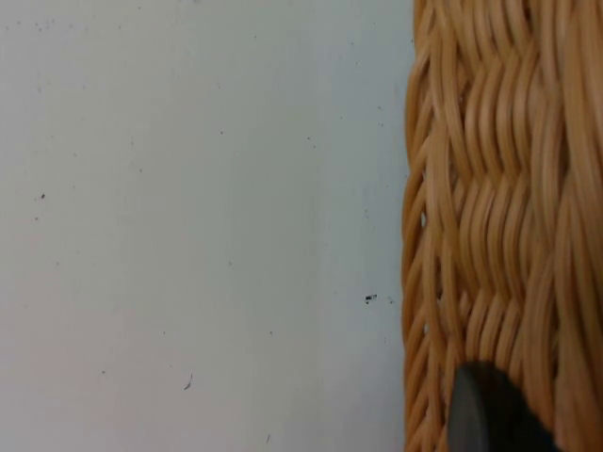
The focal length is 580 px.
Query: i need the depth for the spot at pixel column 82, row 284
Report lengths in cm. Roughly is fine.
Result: approximately 20 centimetres
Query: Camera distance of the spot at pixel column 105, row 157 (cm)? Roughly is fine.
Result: approximately 20 centimetres
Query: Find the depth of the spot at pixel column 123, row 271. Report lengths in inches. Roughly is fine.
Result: approximately 8 inches
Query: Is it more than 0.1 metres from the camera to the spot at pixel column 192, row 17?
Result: yes
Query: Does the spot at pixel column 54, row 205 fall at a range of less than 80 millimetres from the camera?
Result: no
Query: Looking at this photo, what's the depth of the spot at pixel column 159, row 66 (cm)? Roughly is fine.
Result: approximately 21 centimetres
